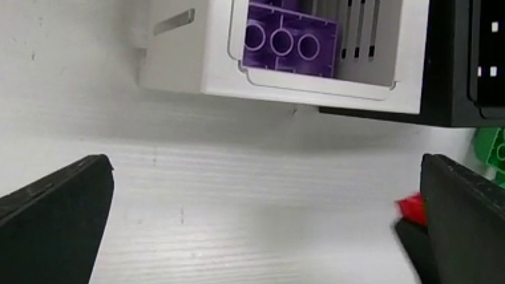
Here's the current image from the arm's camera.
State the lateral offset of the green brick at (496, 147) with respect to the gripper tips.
Right 177mm.

